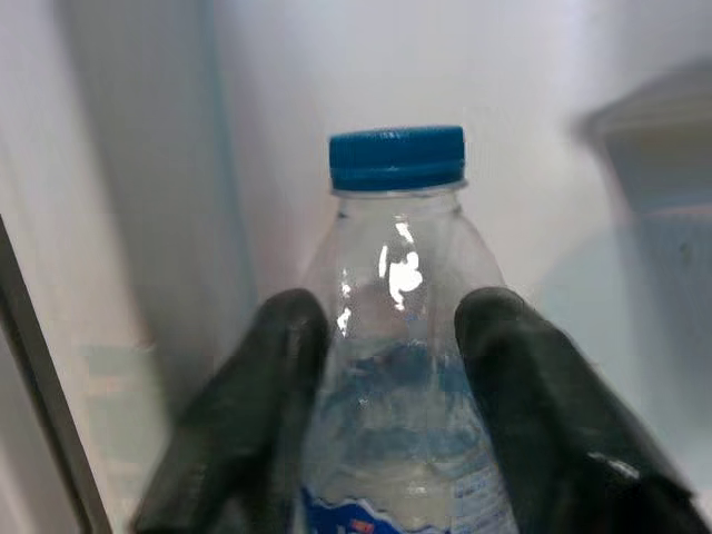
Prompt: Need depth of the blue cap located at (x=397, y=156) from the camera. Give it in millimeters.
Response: 89

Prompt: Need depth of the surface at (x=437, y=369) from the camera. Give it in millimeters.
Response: 97

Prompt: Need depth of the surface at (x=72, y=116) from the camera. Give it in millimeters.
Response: 71

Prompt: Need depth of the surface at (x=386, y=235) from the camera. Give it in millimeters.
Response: 98

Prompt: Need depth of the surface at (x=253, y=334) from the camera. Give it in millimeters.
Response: 80

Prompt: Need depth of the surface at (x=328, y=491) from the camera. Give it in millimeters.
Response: 98

